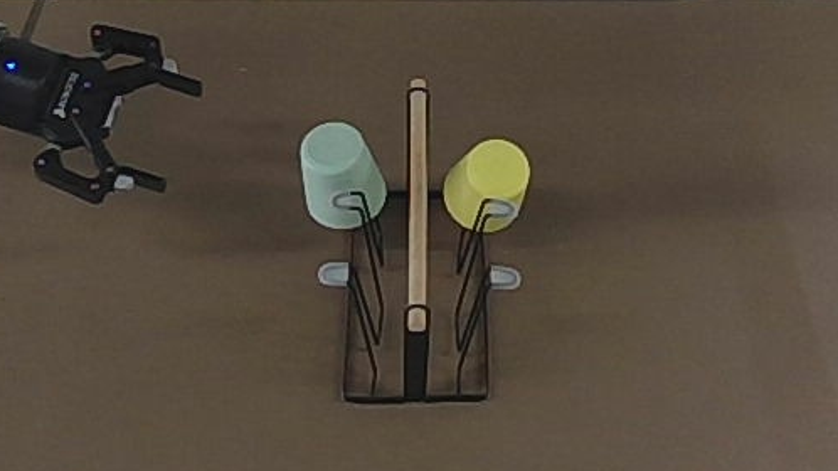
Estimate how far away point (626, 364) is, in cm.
96.9
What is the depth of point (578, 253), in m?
1.04
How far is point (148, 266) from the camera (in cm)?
102.1
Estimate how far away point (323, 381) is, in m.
0.95
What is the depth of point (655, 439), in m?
0.93
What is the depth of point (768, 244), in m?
1.05
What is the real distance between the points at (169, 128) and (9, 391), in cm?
32.8
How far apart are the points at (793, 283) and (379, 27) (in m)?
0.54
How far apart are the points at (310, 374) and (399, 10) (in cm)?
48.6
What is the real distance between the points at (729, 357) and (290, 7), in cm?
64.0
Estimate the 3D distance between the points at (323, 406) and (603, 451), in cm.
25.4
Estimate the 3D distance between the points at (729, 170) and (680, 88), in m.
0.12
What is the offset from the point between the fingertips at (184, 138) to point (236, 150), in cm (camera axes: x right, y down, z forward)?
0.7, 0.0, 22.3
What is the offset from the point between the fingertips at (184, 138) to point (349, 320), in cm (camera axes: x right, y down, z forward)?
13.5, 16.8, 10.6
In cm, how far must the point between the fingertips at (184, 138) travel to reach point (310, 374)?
24.8
